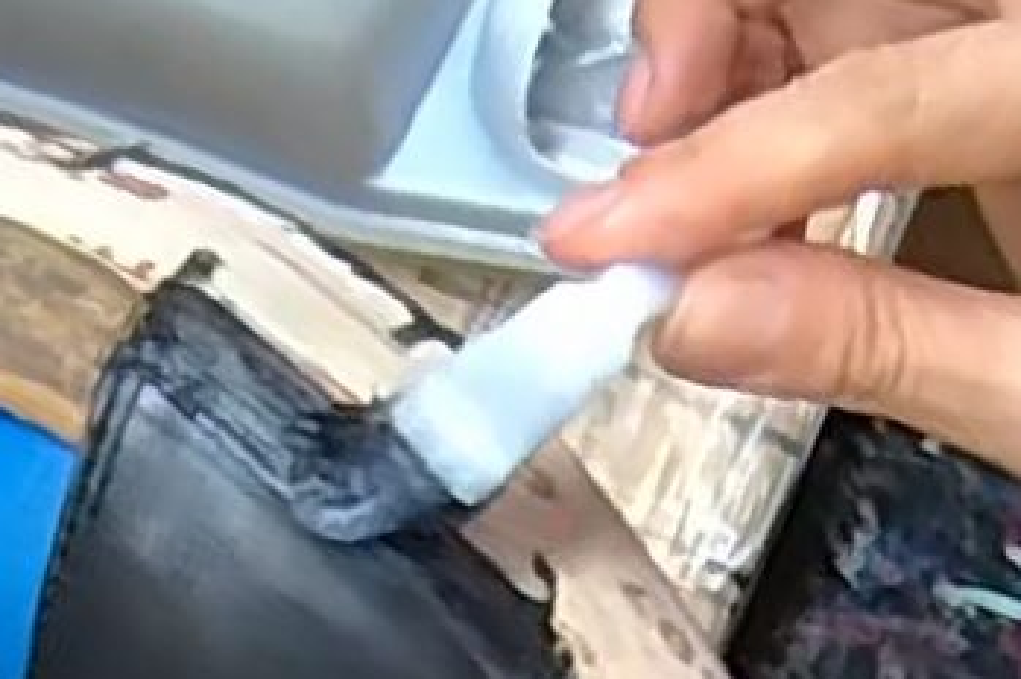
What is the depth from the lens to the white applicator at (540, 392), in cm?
22.3
